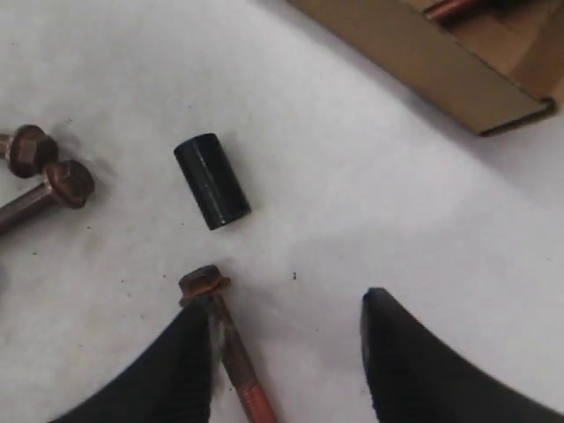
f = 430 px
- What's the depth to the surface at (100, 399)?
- 0.066 m.
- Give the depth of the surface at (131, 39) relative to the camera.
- 0.162 m.
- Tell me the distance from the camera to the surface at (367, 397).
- 0.164 m.
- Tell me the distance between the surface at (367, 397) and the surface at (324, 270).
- 0.050 m.
